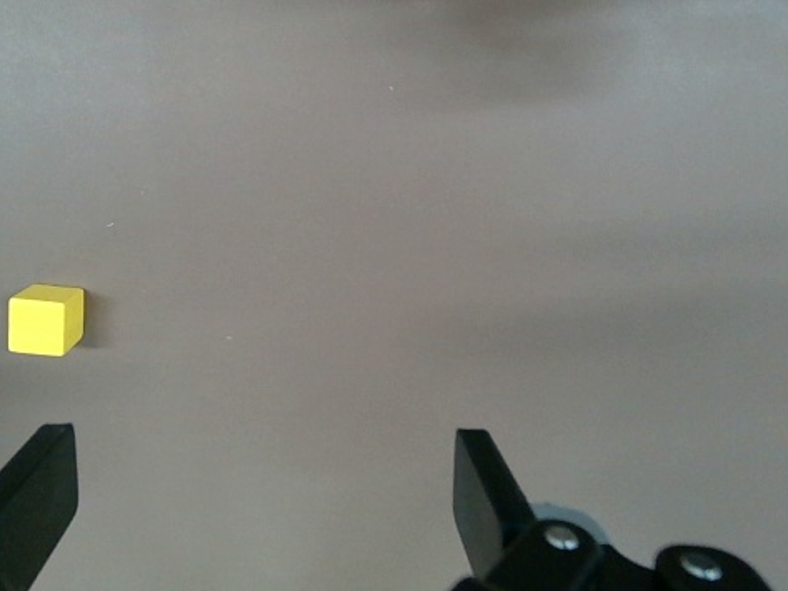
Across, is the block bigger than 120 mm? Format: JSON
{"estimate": false}
